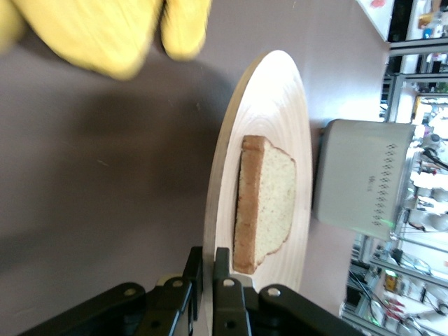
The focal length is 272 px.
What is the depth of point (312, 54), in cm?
49.5
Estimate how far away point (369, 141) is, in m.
0.543
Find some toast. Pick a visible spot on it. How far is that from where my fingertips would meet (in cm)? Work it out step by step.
Where the fingertips would meet: pixel (209, 273), depth ≈ 16.4 cm
Toast: pixel (270, 203), depth ≈ 24.9 cm
Ahead = object depth - fingertip depth = 24.9 - 16.4 = 8.5 cm
Right of the fingertips ≈ 5.1 cm
Down from the fingertips ≈ -3.3 cm
Distance = √(ahead² + right² + down²) = √(8.5² + 5.1² + (-3.3)²) = 10.4 cm
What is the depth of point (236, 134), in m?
0.202
